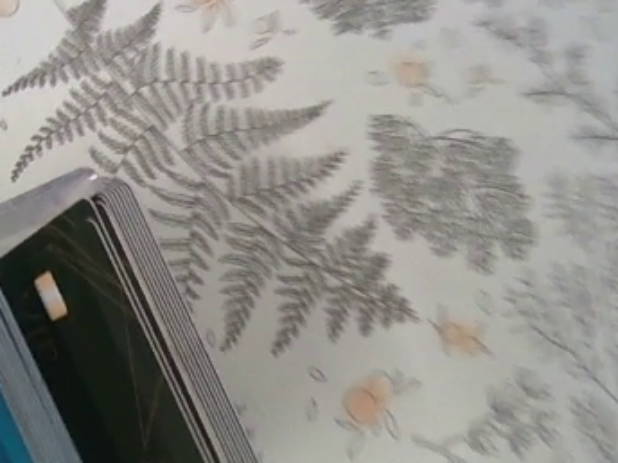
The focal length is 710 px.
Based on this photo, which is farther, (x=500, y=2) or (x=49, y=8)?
(x=500, y=2)

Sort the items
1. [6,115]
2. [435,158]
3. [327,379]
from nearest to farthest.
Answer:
[6,115] → [327,379] → [435,158]

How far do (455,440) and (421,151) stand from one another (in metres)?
0.106

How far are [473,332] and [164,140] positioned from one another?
13.1 cm

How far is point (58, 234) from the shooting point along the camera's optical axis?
0.162 metres

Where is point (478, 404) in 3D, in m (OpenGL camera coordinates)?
(0.061, -0.063, -0.261)

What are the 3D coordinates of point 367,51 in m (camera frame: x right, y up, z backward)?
(0.020, 0.065, -0.268)

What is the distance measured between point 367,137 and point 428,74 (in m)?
0.035

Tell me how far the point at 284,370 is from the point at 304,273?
0.034 metres

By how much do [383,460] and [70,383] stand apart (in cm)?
12.5

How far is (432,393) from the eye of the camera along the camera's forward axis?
25.6 cm

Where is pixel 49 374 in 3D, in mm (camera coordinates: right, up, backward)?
(-65, -35, -168)

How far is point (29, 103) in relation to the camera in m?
0.227

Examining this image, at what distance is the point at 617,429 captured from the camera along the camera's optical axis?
0.910 ft

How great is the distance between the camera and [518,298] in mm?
272

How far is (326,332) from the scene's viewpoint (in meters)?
0.247

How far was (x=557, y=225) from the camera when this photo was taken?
0.927ft

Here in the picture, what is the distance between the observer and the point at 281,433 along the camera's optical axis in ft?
0.775

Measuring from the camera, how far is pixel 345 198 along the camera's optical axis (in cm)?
25.7

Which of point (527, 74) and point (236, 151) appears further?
point (527, 74)

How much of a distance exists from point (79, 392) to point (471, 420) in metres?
0.152

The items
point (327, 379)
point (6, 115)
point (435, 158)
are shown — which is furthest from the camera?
point (435, 158)

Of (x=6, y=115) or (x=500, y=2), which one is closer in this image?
(x=6, y=115)
